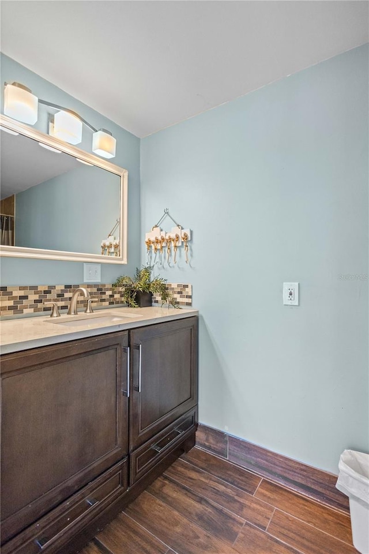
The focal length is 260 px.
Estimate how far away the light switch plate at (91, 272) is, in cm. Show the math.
Edges: (92, 263), (92, 283)
True size ≈ 13.3 cm
Size in pixels = 283 − 263 = 20 px
Distance = focal length × true size ÷ size in pixels = 260 × 13.3 ÷ 20 = 172.9 cm
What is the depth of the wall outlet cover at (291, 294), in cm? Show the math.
Edges: (290, 282), (290, 305)
True size ≈ 12.8 cm
Size in pixels = 305 − 282 = 23 px
Distance = focal length × true size ÷ size in pixels = 260 × 12.8 ÷ 23 = 144.7 cm
